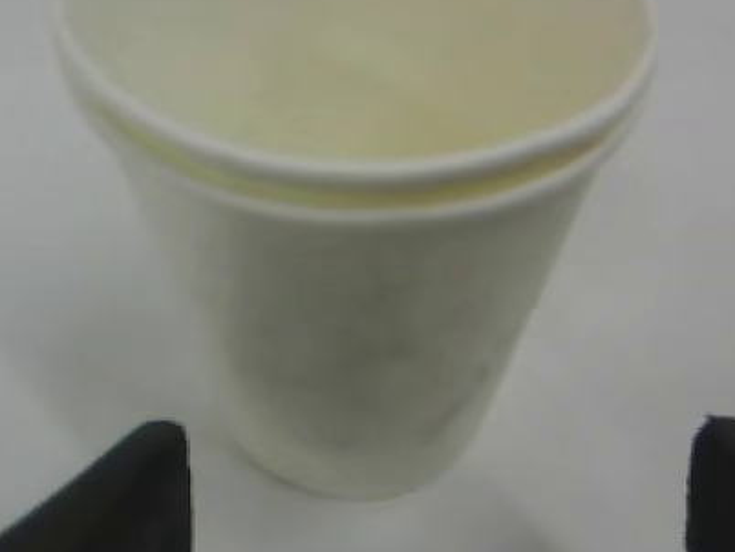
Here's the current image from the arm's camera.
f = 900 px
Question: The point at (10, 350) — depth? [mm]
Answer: 174 millimeters

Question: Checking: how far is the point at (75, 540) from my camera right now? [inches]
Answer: 3.5 inches

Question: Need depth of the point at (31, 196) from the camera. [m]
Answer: 0.200 meters

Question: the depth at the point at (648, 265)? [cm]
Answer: 18.8 centimeters

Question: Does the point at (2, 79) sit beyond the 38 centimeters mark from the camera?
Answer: no

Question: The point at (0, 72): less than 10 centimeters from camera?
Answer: no

